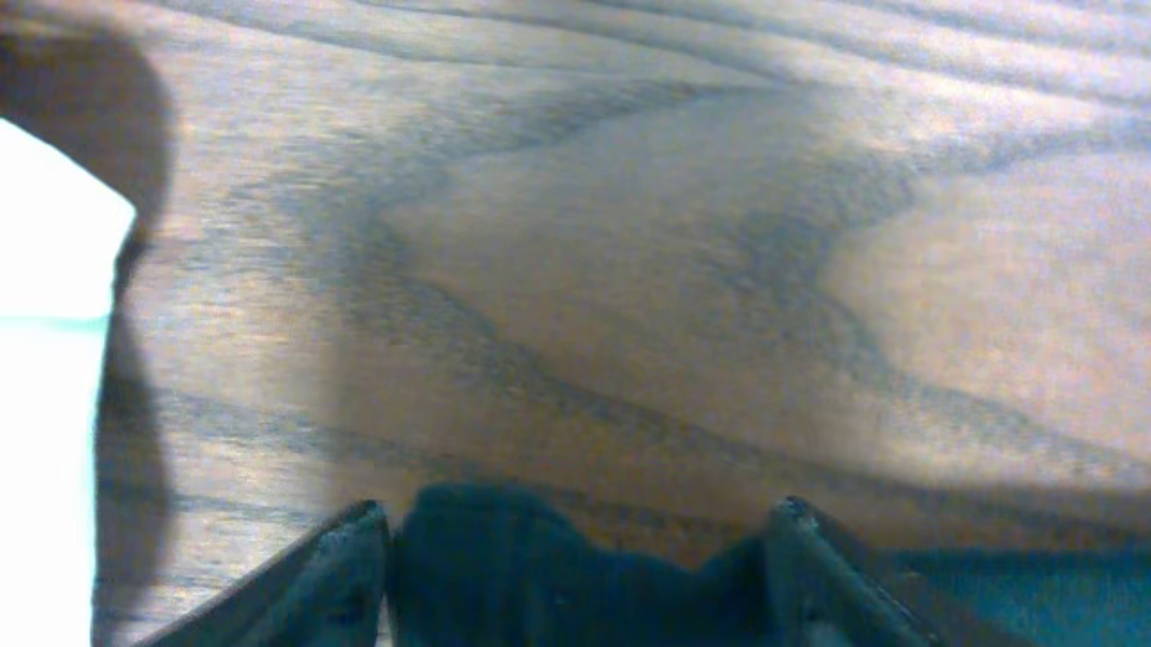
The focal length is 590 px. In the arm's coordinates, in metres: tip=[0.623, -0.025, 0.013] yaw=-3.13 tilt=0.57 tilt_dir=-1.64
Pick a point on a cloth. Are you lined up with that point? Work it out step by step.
Cloth: at (65, 216)
Where the gripper would land: (572, 511)
Error right in the picture ≈ -0.081 m
Error up in the picture ≈ 0.049 m
Picture right, in the arm's axes = (cos(yaw), sin(yaw)) = (cos(-3.13), sin(-3.13)) = (-1.000, -0.012)
Picture up, in the arm's axes = (-sin(yaw), cos(yaw)) = (0.012, -1.000)
Move = error right * picture right + error up * picture up = -0.081 * (-1.000, -0.012) + 0.049 * (0.012, -1.000) = (0.082, -0.048) m
New position = tip + move = (0.623, -0.025) + (0.082, -0.048) = (0.705, -0.073) m
Distance to move = sqrt(0.082^2 + (-0.048)^2) = 0.095 m
Lined up (within 0.02 m)? 0.095 >= 0.02, so no
